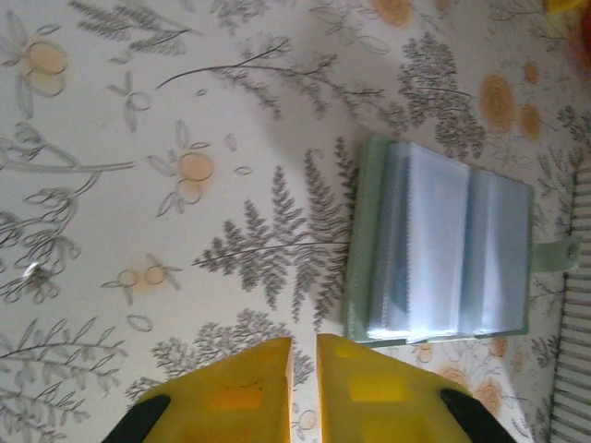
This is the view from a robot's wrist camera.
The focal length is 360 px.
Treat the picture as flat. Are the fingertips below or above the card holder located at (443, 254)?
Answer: below
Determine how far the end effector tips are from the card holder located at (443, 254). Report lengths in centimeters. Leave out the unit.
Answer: 12.6
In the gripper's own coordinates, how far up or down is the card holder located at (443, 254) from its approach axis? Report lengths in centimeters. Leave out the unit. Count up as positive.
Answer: -2.8
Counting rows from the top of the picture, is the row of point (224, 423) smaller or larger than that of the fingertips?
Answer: larger
